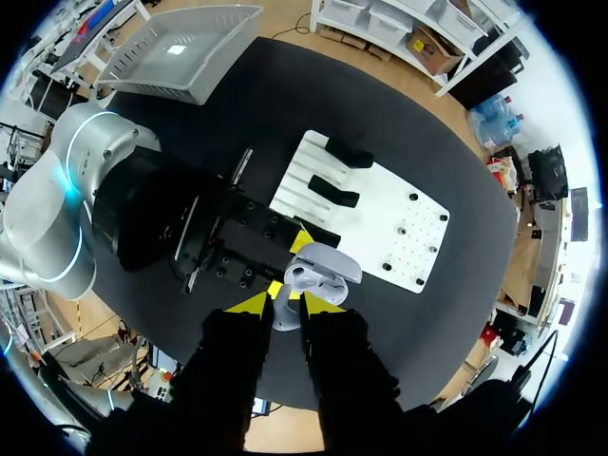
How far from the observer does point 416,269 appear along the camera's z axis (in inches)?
11.24

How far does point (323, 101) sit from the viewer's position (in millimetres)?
286

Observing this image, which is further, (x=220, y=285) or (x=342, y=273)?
(x=220, y=285)

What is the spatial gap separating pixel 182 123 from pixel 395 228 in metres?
0.392

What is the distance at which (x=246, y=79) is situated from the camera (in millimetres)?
283

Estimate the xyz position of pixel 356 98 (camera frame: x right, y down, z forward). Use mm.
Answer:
(111, -214, 288)

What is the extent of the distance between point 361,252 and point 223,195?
219 millimetres

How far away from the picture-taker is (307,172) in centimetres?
27.9

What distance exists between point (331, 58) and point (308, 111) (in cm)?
15.0

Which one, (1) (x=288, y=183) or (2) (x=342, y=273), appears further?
(1) (x=288, y=183)

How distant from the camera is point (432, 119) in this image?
0.960ft

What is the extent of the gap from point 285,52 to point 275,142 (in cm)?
20.8

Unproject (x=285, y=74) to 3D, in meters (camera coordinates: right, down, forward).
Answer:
(-0.012, -0.259, 0.285)

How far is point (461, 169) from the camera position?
0.966 ft

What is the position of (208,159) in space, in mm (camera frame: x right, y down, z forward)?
(-129, -97, 281)

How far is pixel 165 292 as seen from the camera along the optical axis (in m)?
0.278

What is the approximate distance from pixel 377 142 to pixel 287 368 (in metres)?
0.413

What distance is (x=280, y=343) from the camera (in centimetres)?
28.5

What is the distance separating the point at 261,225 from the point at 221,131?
220 millimetres

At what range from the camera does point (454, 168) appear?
0.963ft
